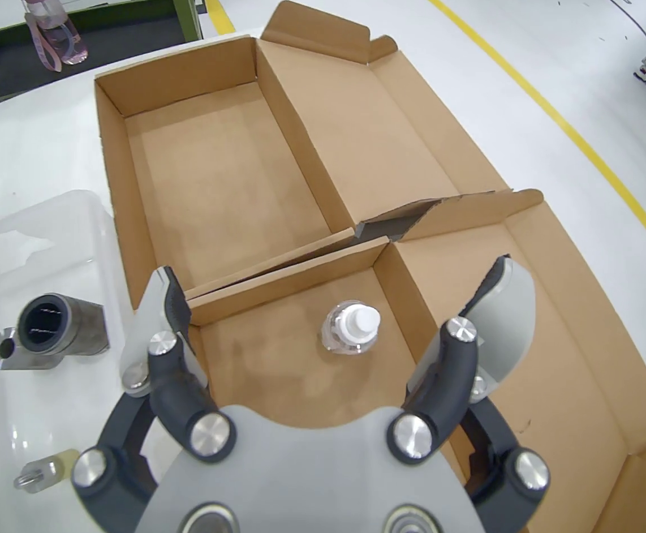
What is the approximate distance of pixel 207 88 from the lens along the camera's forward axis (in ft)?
1.226

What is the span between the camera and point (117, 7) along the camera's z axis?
658 millimetres

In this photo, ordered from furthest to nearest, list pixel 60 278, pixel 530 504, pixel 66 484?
1. pixel 60 278
2. pixel 66 484
3. pixel 530 504

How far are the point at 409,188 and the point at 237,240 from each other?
216mm

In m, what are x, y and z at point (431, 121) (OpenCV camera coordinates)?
(0.167, -0.224, 0.395)

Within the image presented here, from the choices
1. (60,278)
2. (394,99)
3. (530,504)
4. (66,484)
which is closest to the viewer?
(530,504)

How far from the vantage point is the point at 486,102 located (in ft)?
4.262

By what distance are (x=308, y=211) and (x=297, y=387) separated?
0.644 feet

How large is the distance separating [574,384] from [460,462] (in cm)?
15.6

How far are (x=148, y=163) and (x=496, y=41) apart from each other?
212.1 cm

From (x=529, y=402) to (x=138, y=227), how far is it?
429 millimetres

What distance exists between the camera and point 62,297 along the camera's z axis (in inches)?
8.73

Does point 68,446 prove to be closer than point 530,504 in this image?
No

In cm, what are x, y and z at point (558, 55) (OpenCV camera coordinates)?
(149.4, -132.6, 146.7)

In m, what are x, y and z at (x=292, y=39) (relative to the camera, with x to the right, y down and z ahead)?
(-0.044, -0.323, 0.353)

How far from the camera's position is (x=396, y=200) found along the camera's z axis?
298 mm

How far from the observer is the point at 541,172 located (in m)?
1.184

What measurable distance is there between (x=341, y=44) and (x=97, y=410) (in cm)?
56.5

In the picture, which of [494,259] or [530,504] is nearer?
[530,504]

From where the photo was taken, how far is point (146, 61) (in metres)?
0.313

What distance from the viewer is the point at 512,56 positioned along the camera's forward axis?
1433 mm

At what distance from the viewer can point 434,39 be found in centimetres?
143.6

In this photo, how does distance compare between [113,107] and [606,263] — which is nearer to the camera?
[113,107]
